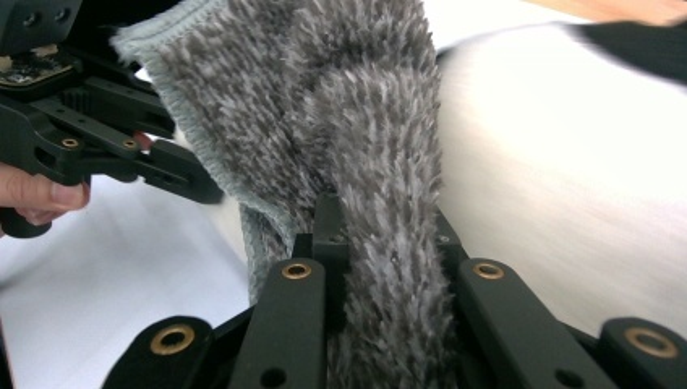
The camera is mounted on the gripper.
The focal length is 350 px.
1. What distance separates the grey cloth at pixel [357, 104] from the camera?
0.09 m
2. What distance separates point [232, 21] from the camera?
0.11 m
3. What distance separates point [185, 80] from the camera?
0.10 m
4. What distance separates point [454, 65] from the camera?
0.29 m
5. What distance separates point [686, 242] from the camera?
0.19 m
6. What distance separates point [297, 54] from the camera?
0.10 m
